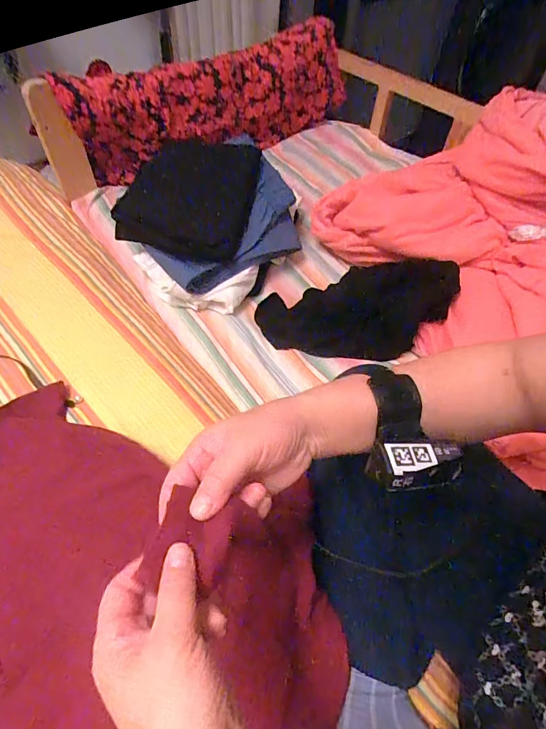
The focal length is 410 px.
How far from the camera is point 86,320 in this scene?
0.64m

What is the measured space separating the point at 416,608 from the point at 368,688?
0.288 ft

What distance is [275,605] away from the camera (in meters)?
0.43

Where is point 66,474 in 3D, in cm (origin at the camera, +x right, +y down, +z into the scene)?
(-24.7, 13.2, 48.8)

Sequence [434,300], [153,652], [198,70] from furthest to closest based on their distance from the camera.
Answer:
[198,70] > [434,300] > [153,652]

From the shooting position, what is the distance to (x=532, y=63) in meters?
0.84

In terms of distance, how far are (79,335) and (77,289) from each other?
104mm

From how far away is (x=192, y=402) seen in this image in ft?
1.90

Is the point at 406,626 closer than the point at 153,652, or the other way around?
the point at 153,652

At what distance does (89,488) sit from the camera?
1.570ft

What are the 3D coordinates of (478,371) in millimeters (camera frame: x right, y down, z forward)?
(168, 6, 334)

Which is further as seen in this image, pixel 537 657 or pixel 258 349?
pixel 258 349

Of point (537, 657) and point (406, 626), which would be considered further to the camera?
point (406, 626)

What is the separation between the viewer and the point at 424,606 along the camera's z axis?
16.71 inches

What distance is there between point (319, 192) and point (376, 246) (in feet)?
0.96

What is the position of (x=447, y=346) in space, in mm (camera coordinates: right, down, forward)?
(291, -31, 682)

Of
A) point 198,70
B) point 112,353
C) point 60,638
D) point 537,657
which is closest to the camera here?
point 537,657

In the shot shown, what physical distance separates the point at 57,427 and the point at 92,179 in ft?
1.86

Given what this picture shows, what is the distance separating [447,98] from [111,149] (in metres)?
0.72

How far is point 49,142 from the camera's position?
2.521 feet

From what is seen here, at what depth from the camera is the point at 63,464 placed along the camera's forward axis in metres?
0.49

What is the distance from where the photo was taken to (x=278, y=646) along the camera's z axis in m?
0.41

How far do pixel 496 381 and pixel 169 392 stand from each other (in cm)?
41.8
